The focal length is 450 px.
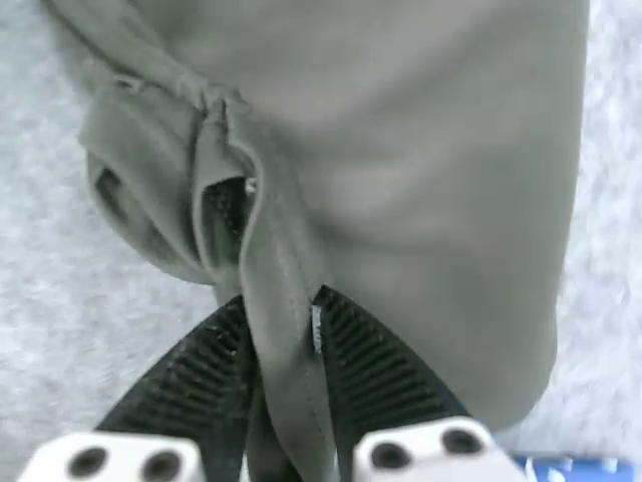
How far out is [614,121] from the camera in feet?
0.501

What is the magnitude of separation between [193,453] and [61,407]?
14.5 cm

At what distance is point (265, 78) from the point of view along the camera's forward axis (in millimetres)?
125

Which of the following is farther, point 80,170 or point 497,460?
point 80,170

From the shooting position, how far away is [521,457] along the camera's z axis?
21.9 cm

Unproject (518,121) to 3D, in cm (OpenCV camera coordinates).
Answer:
(5.8, -3.3, 13.1)

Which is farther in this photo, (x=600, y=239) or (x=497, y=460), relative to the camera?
(x=600, y=239)

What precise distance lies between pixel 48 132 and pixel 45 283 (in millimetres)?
55

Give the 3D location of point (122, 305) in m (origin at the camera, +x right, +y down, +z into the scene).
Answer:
(-0.071, 0.026, 0.168)

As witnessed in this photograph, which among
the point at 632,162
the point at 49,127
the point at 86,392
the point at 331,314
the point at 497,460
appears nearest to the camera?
the point at 497,460

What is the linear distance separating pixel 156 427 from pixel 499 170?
0.368 ft

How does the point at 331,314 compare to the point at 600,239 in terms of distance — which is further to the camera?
the point at 600,239

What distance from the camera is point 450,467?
7.2cm

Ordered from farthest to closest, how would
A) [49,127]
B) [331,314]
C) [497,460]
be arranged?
[49,127] → [331,314] → [497,460]

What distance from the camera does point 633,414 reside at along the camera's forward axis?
8.54 inches

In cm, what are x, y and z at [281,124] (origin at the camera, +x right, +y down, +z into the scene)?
(-0.9, -3.2, 12.8)

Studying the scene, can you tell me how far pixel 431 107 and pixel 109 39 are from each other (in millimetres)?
89

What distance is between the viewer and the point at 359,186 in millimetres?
133

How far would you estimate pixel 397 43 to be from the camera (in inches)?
4.73

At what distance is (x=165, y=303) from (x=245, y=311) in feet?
0.215

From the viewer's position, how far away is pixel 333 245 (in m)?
0.140

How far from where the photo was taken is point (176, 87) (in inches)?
4.95
